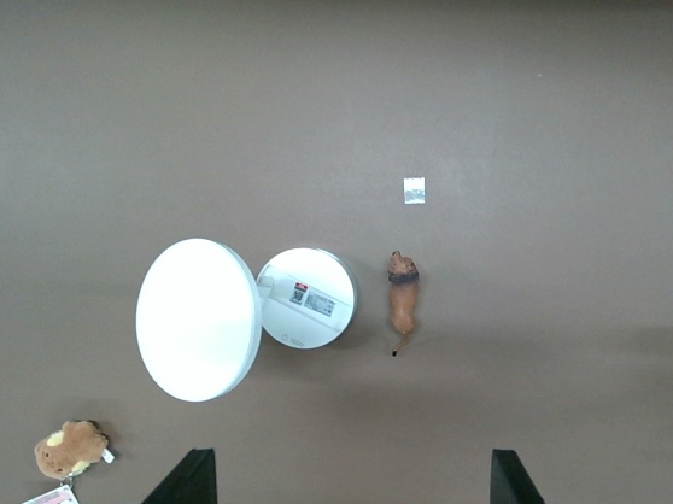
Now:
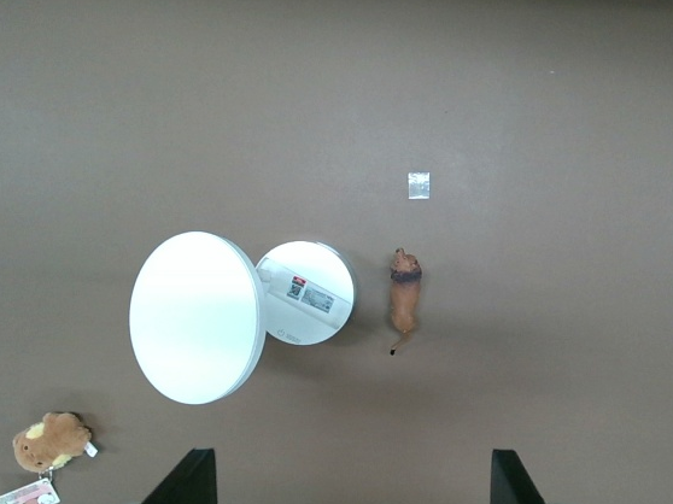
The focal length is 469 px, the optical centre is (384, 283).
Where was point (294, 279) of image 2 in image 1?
[297, 285]
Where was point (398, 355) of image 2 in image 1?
[400, 356]
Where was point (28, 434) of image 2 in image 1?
[48, 442]
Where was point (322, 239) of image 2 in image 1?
[322, 245]
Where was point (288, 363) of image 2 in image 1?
[294, 367]
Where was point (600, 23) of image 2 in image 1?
[584, 26]
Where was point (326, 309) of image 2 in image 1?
[328, 313]
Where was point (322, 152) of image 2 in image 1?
[320, 162]
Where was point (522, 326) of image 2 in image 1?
[521, 324]
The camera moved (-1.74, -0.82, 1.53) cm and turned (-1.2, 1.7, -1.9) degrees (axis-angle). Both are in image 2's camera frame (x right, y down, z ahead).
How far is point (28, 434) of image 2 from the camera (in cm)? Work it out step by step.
Match in image 1: (48, 442)
Lens distortion: small
With the camera's turn undone = (48, 442) rotated by (1.2, -1.7, 1.9) degrees = (24, 423)
Shift in y = 423 − 434 = -11 px
Pixels from centre = 423 − 283 = 140 px
Depth = (focal length × move down − pixels from centre × move ahead) / shift = (469 × (-0.82) − 140 × 1.53) / (-11) = (-384.58 − 214.2) / (-11) = -598.78 / (-11) = 54.4 cm
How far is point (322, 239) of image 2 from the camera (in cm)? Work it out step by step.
Match in image 1: (322, 245)
Lens distortion: small
With the camera's turn undone = (322, 245) rotated by (1.2, -1.7, 1.9) degrees = (309, 233)
Shift in x = 309 − 322 = -13 px
Pixels from centre = 309 − 384 = -75 px
Depth = (focal length × move right − pixels from centre × move ahead) / shift = (469 × (-1.74) − (-75) × 1.53) / (-13) = (-816.06 − (-114.75)) / (-13) = -701.31 / (-13) = 53.9 cm
